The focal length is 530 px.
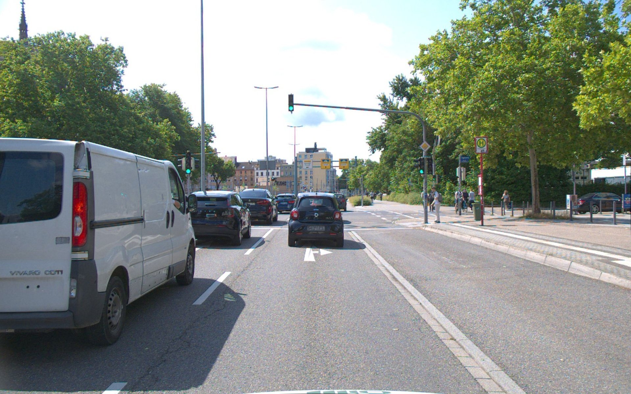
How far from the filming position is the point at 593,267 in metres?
9.17

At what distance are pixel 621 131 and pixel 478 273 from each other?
1987cm

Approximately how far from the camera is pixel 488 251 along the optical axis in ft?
41.7

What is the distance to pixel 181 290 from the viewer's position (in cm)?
800

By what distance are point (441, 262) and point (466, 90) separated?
14.1 m

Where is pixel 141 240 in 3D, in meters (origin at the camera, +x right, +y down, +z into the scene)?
(-2.05, 0.51, 6.05)

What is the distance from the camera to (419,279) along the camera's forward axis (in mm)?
9196

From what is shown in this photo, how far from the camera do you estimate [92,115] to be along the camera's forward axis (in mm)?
50325

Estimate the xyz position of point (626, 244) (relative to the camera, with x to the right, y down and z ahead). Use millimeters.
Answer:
(6687, 1064, 11608)

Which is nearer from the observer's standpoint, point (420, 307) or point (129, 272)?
point (129, 272)

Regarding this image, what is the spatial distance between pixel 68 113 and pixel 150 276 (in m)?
43.4

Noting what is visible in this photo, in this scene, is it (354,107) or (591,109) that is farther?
(354,107)

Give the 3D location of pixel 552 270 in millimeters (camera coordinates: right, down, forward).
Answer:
(4215, 1326, 9658)

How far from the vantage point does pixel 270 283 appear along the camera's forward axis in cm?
882

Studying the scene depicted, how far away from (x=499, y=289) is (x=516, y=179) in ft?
151

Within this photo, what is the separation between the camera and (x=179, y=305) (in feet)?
22.6

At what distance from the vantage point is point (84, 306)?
14.8 ft

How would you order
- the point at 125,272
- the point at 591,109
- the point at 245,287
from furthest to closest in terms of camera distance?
the point at 591,109, the point at 245,287, the point at 125,272

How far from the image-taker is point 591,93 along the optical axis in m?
13.9

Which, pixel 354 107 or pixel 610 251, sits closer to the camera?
pixel 610 251

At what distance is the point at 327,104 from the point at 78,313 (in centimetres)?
2354

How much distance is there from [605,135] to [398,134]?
39.5 metres

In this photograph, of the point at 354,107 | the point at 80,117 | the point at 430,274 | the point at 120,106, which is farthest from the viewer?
the point at 120,106
